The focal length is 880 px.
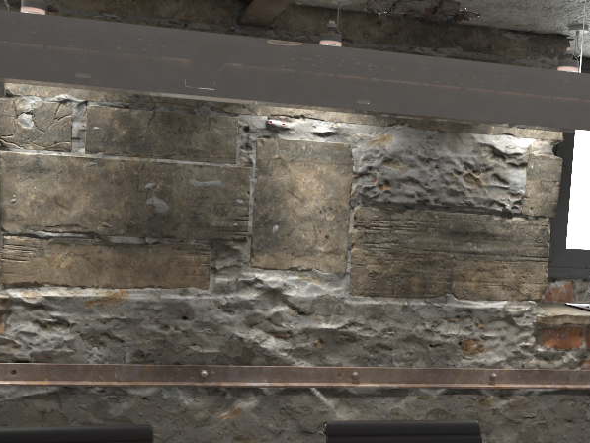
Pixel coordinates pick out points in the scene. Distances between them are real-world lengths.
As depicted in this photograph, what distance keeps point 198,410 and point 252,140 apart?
0.98 m

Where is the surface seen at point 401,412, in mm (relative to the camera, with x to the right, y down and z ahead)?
(407, 729, 3306)

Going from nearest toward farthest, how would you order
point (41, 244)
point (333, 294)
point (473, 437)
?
1. point (473, 437)
2. point (41, 244)
3. point (333, 294)

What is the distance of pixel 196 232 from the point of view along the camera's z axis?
3099 mm

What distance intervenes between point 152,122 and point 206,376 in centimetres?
91

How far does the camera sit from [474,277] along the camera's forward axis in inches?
132

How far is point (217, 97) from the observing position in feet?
5.18

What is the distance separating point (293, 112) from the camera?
125 inches

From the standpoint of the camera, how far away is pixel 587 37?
11.1 ft

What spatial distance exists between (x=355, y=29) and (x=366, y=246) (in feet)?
2.61

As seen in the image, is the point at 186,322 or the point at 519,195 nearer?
the point at 186,322

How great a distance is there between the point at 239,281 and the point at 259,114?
23.6 inches

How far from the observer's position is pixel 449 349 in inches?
131

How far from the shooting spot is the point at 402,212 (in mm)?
3274

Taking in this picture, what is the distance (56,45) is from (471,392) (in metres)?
2.34

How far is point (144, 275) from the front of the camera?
3.07m

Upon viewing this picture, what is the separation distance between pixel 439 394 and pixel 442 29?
1379mm

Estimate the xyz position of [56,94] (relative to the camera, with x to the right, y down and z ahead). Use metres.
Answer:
(-0.80, -0.43, 2.98)

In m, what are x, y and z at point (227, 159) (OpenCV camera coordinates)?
(-0.24, -0.22, 3.12)

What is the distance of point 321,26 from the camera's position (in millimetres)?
3180

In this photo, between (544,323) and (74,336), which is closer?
(74,336)

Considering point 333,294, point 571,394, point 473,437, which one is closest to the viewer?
point 473,437

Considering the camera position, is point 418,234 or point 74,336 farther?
point 418,234
